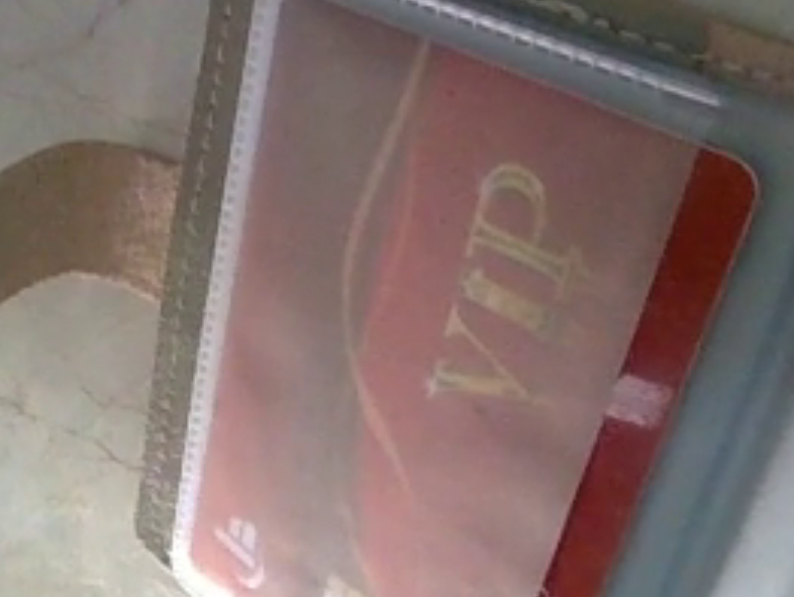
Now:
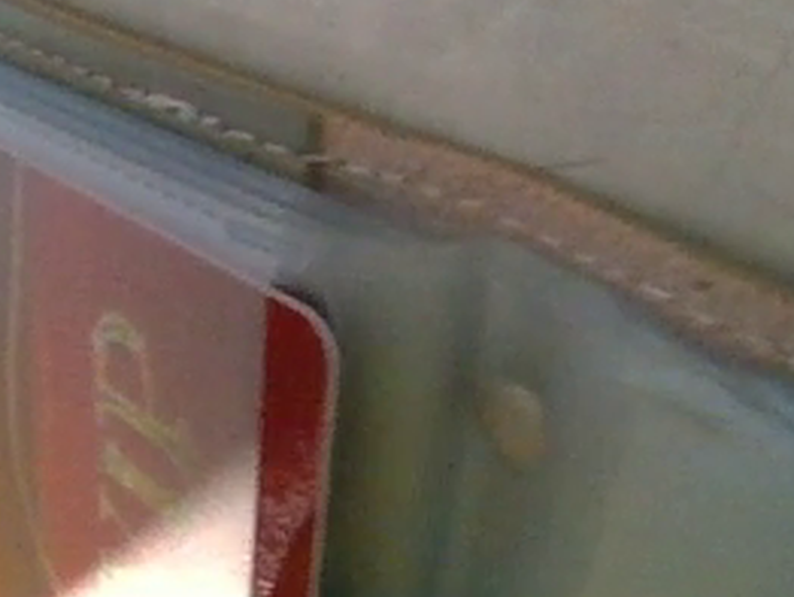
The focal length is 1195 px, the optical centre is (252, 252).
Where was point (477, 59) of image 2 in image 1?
out of view
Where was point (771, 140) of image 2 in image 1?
out of view
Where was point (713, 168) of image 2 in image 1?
out of view
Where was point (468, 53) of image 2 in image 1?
out of view
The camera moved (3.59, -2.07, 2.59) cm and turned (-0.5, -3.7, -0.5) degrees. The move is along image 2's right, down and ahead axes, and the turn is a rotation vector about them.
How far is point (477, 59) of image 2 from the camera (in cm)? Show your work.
Same point in image 1: out of view, so can't triangulate
Depth ≈ 7.8 cm
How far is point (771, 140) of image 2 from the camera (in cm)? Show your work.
Same point in image 1: out of view, so can't triangulate
Depth ≈ 6.6 cm
